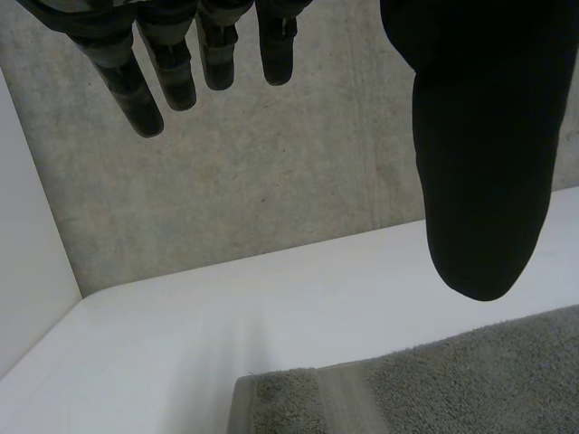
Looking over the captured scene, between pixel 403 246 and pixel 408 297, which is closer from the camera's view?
pixel 408 297

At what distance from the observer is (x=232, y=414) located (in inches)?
11.14

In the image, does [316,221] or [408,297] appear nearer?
[408,297]

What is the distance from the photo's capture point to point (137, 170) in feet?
2.010

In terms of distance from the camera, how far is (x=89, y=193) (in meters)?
0.610

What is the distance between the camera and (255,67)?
23.57 inches

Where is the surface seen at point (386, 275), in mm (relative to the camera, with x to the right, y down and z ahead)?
(132, 76, 485)

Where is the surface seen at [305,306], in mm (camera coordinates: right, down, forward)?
(19, 108, 440)

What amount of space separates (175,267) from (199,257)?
4.8 centimetres

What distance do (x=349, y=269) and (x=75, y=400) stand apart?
14.35 inches

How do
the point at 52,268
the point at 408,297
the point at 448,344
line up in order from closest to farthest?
the point at 448,344
the point at 408,297
the point at 52,268

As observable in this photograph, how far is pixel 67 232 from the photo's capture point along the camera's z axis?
619mm

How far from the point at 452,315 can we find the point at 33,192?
62.5 centimetres

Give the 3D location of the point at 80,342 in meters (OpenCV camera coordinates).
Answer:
(-0.271, 0.158, 0.456)

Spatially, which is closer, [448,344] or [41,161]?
[448,344]

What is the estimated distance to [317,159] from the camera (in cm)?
64.8

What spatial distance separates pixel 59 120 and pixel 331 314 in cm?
53.5

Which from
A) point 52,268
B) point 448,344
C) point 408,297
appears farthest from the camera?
point 52,268

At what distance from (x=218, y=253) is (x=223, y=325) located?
247mm

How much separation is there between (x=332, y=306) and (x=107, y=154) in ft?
1.497

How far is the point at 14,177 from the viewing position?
0.523 meters

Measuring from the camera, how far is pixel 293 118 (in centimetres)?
62.7

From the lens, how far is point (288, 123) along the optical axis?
0.627 meters
